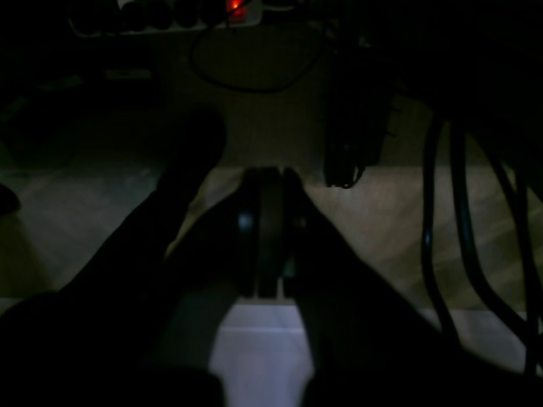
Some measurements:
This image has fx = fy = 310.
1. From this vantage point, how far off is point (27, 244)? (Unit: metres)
roughly 0.88 m
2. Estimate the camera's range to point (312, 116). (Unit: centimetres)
roughly 65 cm
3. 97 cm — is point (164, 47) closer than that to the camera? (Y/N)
Y
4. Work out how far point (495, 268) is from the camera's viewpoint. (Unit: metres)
roughly 0.88 m
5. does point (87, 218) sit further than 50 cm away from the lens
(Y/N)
Y
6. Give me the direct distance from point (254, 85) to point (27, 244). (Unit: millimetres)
roughly 819 mm
